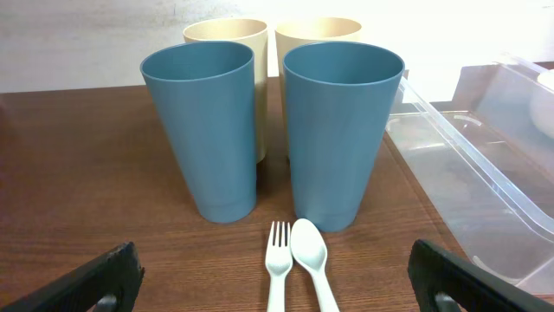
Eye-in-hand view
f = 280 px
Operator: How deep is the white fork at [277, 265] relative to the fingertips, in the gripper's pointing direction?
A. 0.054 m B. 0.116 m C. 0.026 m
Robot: B. 0.116 m
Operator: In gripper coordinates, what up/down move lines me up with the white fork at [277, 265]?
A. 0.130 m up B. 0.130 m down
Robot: B. 0.130 m down
